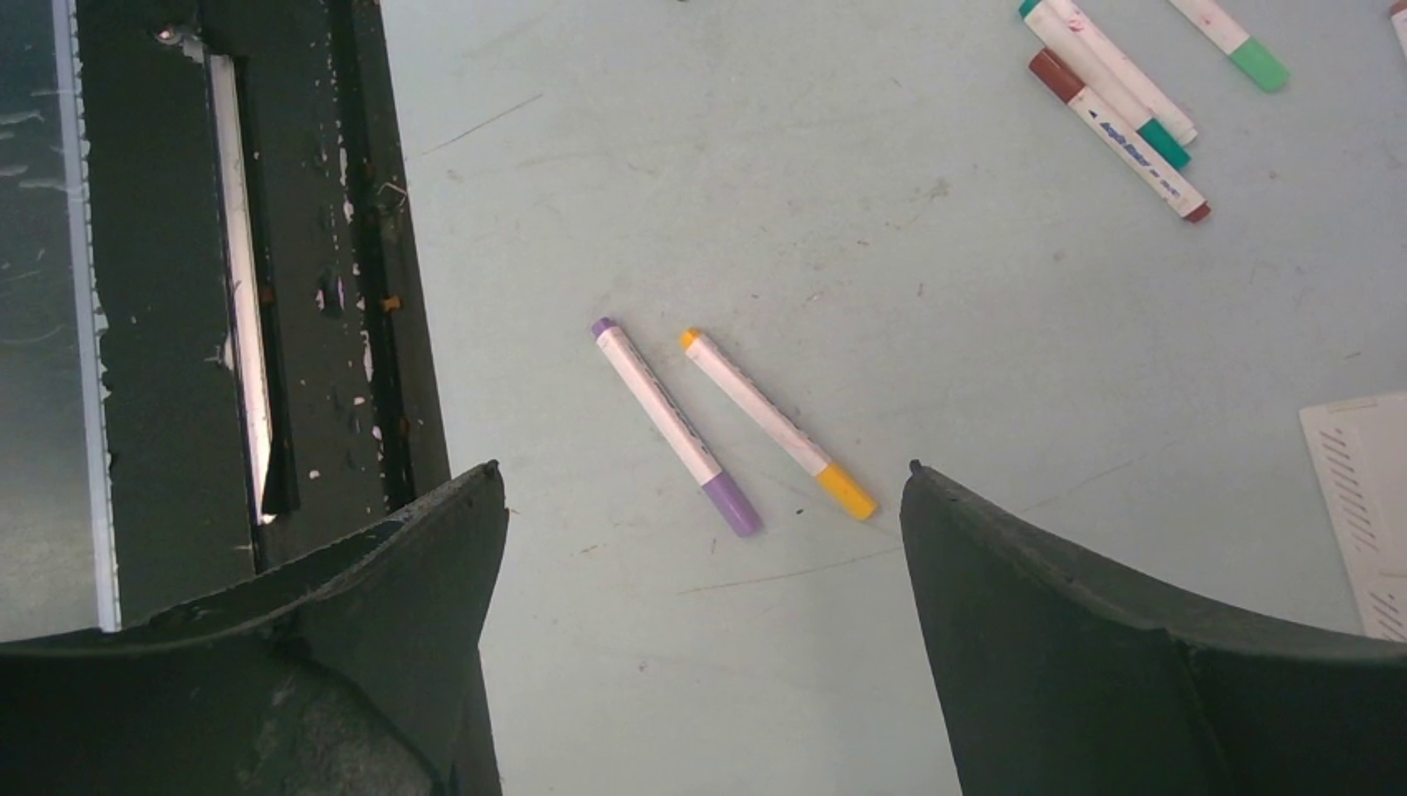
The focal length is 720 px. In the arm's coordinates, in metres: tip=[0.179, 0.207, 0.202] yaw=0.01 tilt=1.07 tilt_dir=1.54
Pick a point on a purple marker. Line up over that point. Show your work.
Purple marker: pixel (720, 488)
Going straight down, the gripper lands at: (676, 505)
Gap right in the picture ≈ 0.020 m
Gap up in the picture ≈ 0.008 m
Picture right, in the arm's axes = (cos(yaw), sin(yaw)) = (cos(0.01), sin(0.01)) = (1.000, 0.010)
Picture up, in the arm's axes = (-sin(yaw), cos(yaw)) = (-0.010, 1.000)
Move = gap right · picture right + gap up · picture up = 0.020 · (1.000, 0.010) + 0.008 · (-0.010, 1.000) = (0.020, 0.008) m
Target = tip + move = (0.179, 0.207) + (0.020, 0.008) = (0.199, 0.215) m
Distance to move = √(0.020² + 0.008²) = 0.022 m
Already lined up (within 0.02 m)? 0.022 ≥ 0.02, so no
